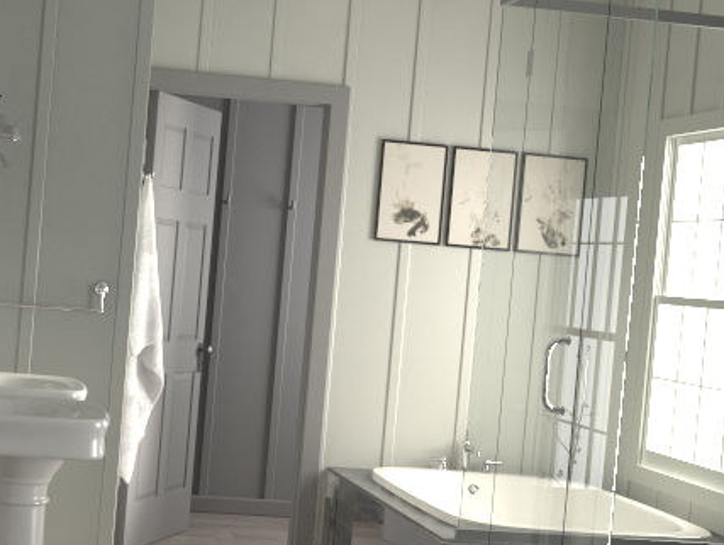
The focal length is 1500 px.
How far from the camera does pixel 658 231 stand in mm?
4144

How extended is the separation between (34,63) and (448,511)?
2276mm

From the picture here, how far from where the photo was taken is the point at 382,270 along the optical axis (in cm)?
694

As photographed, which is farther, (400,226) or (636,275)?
(400,226)

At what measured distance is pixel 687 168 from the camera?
4165 millimetres

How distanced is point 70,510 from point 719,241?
2.67 meters

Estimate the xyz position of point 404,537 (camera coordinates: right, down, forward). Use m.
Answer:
(0.16, 1.00, 5.70)

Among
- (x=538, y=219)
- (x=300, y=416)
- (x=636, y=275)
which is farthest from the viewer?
(x=300, y=416)

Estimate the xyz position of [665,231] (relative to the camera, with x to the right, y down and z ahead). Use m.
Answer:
(0.80, -0.11, 4.15)

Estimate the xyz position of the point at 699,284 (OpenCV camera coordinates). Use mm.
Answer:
(898, 34, 4177)

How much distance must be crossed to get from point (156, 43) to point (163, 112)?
0.32 metres

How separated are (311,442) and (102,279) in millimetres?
1635

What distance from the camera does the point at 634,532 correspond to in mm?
4145

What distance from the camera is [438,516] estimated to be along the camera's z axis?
570cm

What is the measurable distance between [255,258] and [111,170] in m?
2.57

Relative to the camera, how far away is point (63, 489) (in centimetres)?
557

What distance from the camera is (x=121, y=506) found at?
6701mm

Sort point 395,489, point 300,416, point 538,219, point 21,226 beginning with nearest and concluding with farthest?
1. point 538,219
2. point 21,226
3. point 395,489
4. point 300,416

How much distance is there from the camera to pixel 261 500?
26.7ft

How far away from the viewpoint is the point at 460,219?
702 centimetres

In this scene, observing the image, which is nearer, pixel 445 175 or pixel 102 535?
pixel 102 535

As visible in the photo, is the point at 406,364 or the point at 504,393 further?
the point at 406,364

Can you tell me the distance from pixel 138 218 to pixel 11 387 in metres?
1.10
